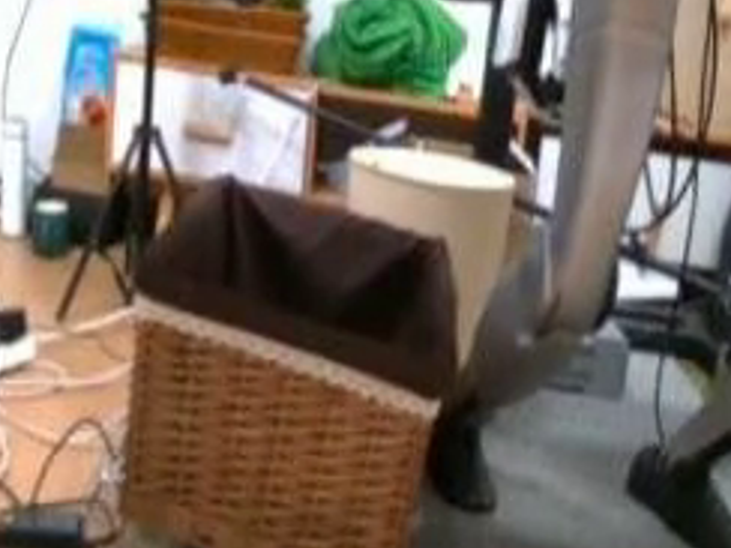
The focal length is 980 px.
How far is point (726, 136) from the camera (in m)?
2.315
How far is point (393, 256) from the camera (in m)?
1.298
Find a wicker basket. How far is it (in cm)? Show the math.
Position in the image: (274, 459)
Edges: (133, 414), (415, 508)
Size in the image = √((415 − 133)² + (508 − 414)²) = 297 px
Actual size ≈ 28.7 cm
Distance from the camera = focal length × actual size / size in the image = 980 × 28.7 / 297 = 94.7 cm
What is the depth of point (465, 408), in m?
1.236
